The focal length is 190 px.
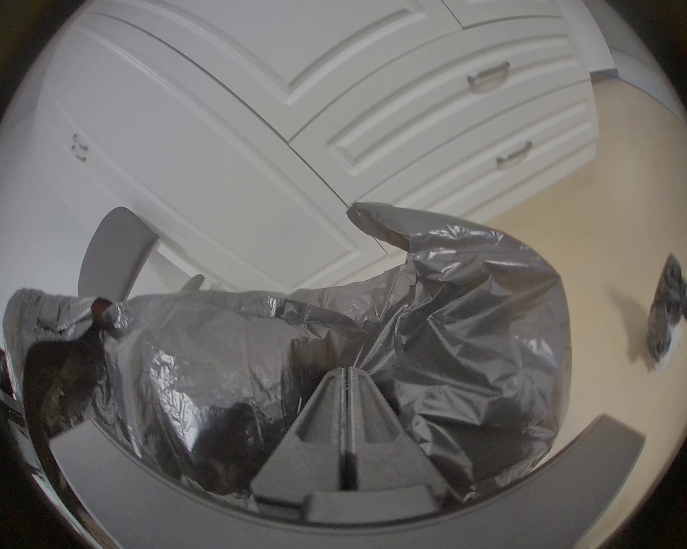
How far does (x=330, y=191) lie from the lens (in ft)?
1.21

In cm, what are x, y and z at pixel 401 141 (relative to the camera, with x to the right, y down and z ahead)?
(10.8, -24.9, 29.0)

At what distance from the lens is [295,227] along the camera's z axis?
434 millimetres

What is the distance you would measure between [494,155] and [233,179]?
1.856 ft

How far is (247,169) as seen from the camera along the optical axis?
1.059 feet

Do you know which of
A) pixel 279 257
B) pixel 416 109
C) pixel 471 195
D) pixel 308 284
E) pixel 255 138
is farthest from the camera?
pixel 308 284

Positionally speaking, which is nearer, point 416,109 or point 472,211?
point 416,109

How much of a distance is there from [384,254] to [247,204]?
0.37m

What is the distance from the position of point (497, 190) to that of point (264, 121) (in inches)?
20.69

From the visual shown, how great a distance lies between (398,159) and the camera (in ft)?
1.04

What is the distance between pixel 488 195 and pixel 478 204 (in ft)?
0.11

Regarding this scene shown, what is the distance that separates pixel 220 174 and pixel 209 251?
255mm

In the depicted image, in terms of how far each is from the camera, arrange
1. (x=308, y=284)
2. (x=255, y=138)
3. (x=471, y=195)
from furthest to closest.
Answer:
1. (x=308, y=284)
2. (x=471, y=195)
3. (x=255, y=138)

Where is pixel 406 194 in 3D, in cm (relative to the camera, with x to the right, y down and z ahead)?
(13.9, -17.5, 37.2)

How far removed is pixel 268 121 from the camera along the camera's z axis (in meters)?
0.26

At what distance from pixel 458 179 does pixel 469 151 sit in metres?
0.07

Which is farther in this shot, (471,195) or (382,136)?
(471,195)

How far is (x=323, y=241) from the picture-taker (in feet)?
1.54

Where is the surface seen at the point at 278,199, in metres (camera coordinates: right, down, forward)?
(-0.141, -0.166, 0.377)

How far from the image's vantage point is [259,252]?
0.49 m

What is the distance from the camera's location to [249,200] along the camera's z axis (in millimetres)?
374

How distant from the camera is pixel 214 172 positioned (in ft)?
1.04

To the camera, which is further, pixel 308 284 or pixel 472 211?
pixel 308 284
